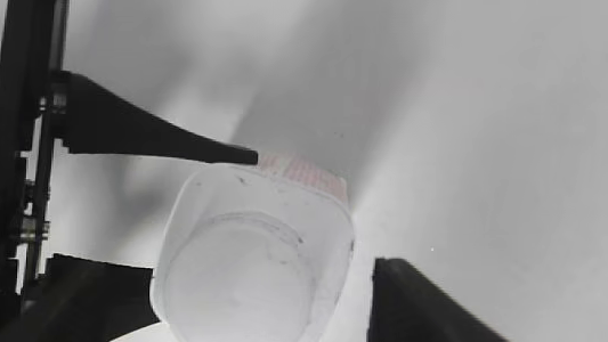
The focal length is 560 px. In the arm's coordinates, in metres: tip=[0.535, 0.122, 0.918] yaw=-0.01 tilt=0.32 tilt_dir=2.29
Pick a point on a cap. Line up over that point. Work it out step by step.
Cap: at (237, 291)
Spot straight below the gripper: (259, 263)
Offset right in the image ≈ -0.006 m
Offset up in the image ≈ -0.007 m
Image right, in the arm's axes = (cos(yaw), sin(yaw)) = (cos(-0.01), sin(-0.01)) = (1.000, -0.010)
Image up, in the arm's axes = (-sin(yaw), cos(yaw)) = (0.010, 1.000)
Move = offset right × image right + offset up × image up = -0.006 × (1.000, -0.010) + (-0.007) × (0.010, 1.000) = (-0.006, -0.007) m
New position = tip + move = (0.535, 0.122) + (-0.006, -0.007) = (0.529, 0.115) m
Length of the move = √((-0.006)² + (-0.007)²) = 0.009 m
Lined up already (within 0.02 m)? 0.009 < 0.02, so yes
